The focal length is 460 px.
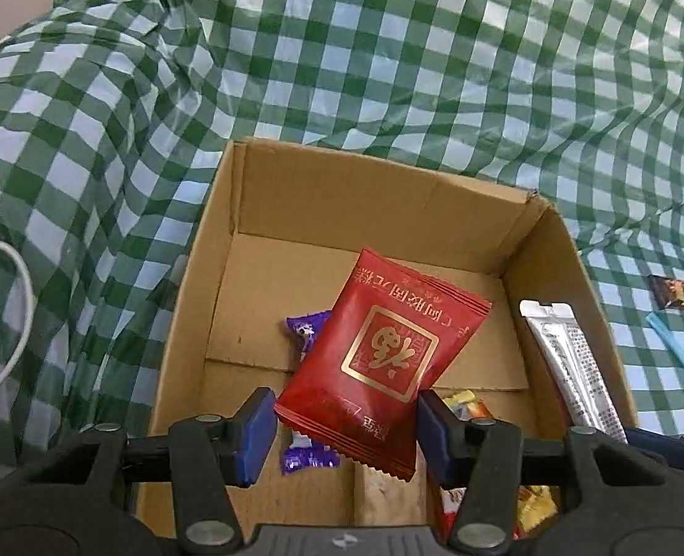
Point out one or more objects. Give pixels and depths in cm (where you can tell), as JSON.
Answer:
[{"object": "open cardboard box", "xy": [548, 245], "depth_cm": 37.3}, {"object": "white cable", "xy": [28, 309]}, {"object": "red snack packet", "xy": [383, 363], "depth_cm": 15.0}]

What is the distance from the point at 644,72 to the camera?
51.0 cm

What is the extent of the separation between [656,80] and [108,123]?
2.263 ft

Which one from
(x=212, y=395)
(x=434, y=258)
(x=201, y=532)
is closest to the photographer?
(x=201, y=532)

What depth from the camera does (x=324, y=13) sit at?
1.639 ft

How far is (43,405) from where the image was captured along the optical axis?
25.3 centimetres

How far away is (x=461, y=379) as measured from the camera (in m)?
0.361

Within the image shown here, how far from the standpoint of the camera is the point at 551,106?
513 millimetres

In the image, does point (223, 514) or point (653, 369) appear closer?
point (223, 514)

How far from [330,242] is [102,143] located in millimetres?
223

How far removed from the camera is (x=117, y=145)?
14.70 inches

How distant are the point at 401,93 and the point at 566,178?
0.814 feet

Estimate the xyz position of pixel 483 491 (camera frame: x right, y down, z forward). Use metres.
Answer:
(0.024, 0.037, 0.071)

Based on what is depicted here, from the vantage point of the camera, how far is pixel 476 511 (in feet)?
0.212

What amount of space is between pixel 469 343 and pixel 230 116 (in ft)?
1.268

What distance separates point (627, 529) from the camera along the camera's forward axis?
5.2 cm

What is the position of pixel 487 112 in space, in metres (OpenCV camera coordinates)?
(0.177, -0.203, 0.520)

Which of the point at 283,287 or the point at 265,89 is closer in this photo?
the point at 283,287
